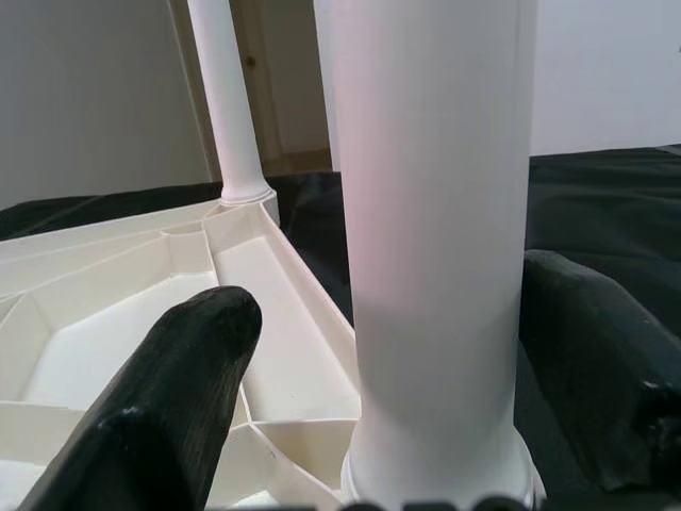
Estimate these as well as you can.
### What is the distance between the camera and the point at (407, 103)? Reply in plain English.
I'd say 6.8 cm.

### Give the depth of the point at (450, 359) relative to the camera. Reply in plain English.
The point at (450, 359) sits about 8.0 cm away.

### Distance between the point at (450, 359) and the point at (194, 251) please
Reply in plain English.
About 29.5 cm.

